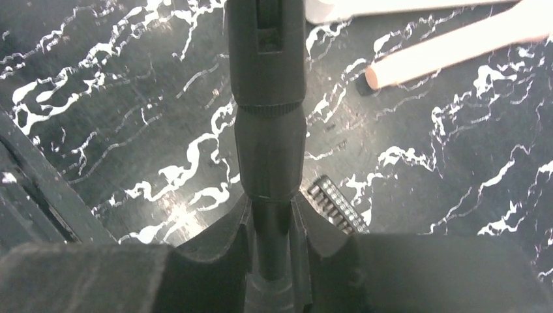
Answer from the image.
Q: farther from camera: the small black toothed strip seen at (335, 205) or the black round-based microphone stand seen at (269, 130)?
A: The small black toothed strip.
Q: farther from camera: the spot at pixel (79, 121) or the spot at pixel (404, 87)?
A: The spot at pixel (404, 87).
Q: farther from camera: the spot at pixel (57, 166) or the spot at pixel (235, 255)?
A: The spot at pixel (57, 166).
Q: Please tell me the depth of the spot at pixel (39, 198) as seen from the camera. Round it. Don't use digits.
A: Ten inches.
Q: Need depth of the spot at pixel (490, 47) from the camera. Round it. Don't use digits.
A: Twelve inches.
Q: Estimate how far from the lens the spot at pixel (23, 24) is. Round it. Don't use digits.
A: Eleven inches.
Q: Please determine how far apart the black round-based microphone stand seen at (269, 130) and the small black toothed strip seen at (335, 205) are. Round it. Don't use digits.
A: Eight inches.
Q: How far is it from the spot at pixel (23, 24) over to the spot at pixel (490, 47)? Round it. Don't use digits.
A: Nineteen inches.
